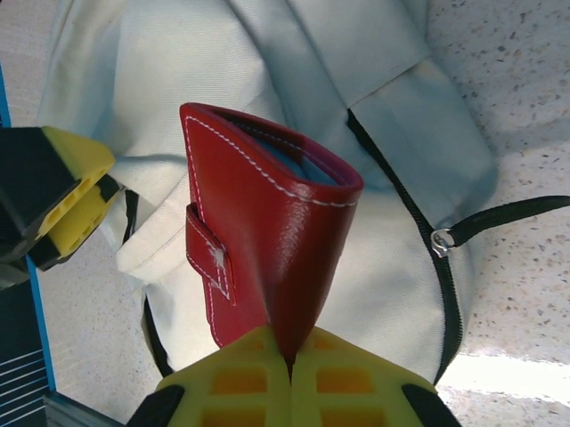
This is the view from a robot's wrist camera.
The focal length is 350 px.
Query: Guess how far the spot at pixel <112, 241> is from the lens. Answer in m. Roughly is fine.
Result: about 0.34 m
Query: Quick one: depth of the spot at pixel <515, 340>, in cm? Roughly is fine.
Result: about 19 cm
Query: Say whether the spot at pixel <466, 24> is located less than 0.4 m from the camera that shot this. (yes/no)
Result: yes
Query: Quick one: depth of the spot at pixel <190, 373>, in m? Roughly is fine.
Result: about 0.07 m
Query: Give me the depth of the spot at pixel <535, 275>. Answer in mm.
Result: about 182 mm
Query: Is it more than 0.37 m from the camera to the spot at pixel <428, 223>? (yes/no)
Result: no
